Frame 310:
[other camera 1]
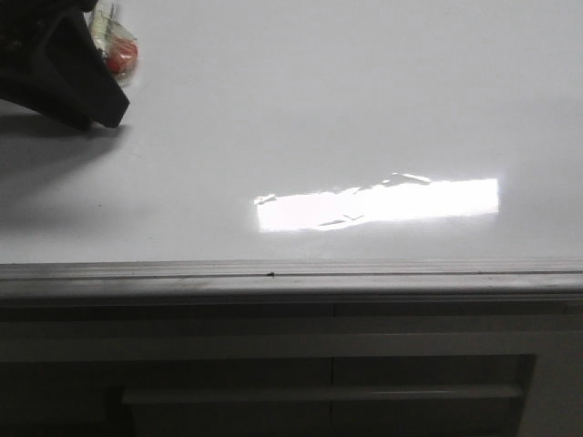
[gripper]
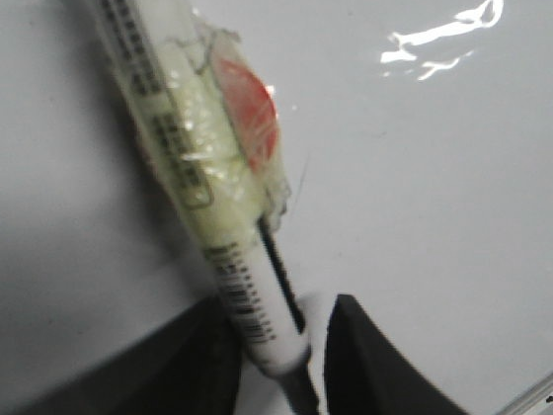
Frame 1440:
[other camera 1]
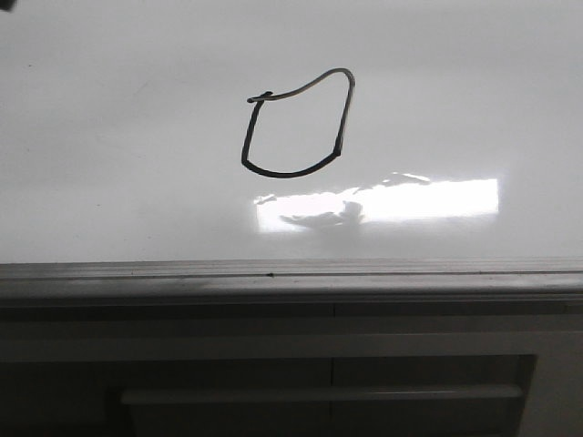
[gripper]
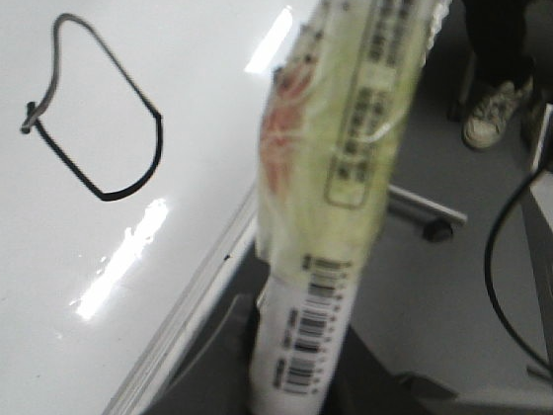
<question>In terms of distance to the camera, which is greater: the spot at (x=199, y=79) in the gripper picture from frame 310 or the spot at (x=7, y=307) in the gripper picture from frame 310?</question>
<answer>The spot at (x=7, y=307) in the gripper picture from frame 310.</answer>
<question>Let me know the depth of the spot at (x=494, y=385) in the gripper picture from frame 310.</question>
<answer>The camera is 17.5cm from the spot at (x=494, y=385) in the gripper picture from frame 310.</answer>
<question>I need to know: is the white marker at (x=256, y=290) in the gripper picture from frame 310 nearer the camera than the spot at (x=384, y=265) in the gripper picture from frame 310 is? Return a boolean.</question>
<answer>True</answer>
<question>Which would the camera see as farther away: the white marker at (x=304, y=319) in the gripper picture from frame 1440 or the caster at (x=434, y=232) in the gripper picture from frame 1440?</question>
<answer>The caster is further away.</answer>
